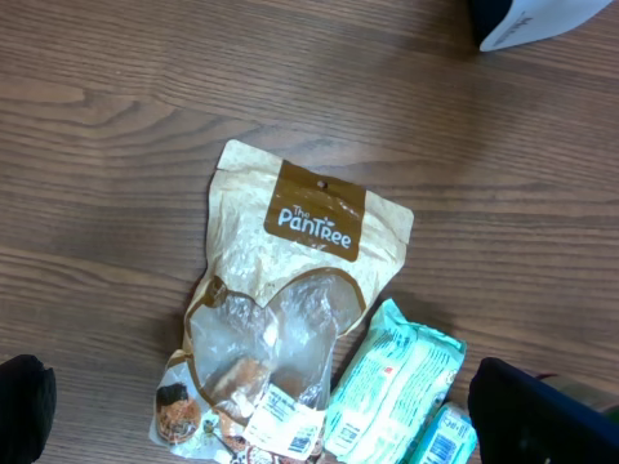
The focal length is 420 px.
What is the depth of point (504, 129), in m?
0.333
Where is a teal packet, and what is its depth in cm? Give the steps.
Pixel: (397, 378)
Opposite edges: (346, 370), (428, 413)
Apparent size = sqrt((428 - 346)^2 + (413 - 370)^2) = 93 px
Actual size: about 6.8 cm
Distance from the camera = focal length * actual size / apparent size = 420 * 6.8 / 93 = 30.7 cm
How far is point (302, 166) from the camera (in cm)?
31.9
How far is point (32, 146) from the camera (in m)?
0.301
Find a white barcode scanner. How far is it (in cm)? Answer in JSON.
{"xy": [512, 23], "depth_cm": 29.1}
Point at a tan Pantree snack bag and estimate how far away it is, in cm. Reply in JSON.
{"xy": [308, 236], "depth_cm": 28.5}
